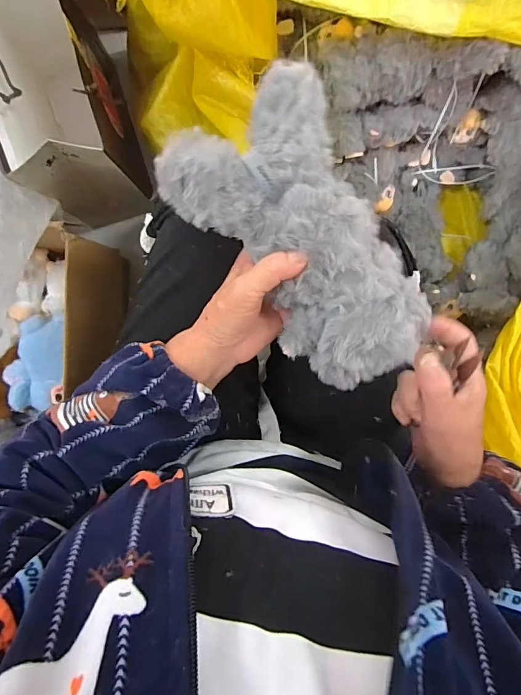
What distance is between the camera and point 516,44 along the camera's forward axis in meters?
0.501

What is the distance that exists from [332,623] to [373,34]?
0.643 meters

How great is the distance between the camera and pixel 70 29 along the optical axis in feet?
1.512

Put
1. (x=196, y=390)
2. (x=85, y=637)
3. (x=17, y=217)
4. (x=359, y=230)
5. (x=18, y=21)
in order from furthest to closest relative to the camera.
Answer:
(x=18, y=21) > (x=17, y=217) > (x=196, y=390) > (x=359, y=230) > (x=85, y=637)

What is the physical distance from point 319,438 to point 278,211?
211 mm

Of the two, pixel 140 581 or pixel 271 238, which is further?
pixel 271 238

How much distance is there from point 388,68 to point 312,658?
63.3 cm

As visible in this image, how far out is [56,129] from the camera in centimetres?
73.7

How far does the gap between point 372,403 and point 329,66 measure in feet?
1.519

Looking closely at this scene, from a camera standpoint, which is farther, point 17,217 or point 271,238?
point 17,217

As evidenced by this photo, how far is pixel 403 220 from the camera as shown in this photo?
71.7 centimetres

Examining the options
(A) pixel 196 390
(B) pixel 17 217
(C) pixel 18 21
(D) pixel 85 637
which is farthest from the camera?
(C) pixel 18 21

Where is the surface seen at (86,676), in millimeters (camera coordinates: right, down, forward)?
(-70, 133, 163)

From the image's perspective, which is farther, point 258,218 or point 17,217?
point 17,217

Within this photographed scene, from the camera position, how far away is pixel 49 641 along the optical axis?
0.567 ft

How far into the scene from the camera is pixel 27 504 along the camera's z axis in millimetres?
265

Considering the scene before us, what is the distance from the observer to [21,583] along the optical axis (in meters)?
0.211

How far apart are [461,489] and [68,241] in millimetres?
488

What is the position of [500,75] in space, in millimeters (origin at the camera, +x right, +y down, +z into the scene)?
(350, -397, 589)

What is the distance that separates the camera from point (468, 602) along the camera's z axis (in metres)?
0.239

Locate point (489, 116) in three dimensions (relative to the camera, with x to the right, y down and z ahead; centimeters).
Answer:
(35.8, -36.2, 63.2)

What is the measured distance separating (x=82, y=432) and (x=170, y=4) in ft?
1.443

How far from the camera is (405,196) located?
2.374ft
